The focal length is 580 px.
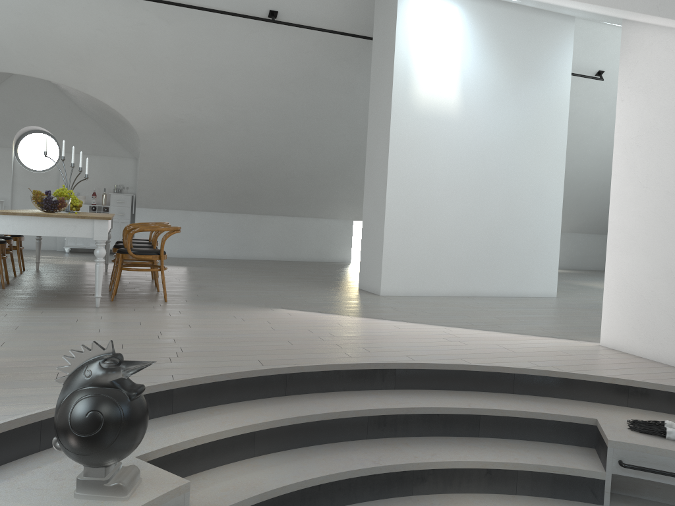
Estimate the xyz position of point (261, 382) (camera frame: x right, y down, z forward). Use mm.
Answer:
(-439, 848, 3371)

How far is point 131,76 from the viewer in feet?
27.6

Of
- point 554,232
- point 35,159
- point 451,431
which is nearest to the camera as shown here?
point 451,431

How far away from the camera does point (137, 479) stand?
2.23 m

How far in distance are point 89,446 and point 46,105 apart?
9707 mm

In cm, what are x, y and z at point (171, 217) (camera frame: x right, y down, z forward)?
(-317, -35, 1113)

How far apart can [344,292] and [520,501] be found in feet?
14.1

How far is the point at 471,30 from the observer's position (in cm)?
739

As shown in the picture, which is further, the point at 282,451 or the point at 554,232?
the point at 554,232

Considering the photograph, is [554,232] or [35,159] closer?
[554,232]

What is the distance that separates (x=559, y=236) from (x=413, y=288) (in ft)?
7.59

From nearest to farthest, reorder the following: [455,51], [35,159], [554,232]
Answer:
1. [455,51]
2. [554,232]
3. [35,159]

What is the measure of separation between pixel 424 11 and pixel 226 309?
4380 millimetres

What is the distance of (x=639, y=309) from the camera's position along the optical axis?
14.3 ft

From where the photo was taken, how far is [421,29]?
714cm

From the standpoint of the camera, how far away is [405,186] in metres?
7.16

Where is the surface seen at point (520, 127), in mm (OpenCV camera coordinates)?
(2413, -1426, 7709)

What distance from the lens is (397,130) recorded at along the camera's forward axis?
7.09 m

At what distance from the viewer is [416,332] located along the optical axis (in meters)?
4.81

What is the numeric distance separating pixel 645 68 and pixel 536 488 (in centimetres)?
319

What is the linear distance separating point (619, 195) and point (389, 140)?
10.0 feet

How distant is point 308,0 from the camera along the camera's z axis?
783cm

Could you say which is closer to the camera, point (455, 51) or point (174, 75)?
point (455, 51)
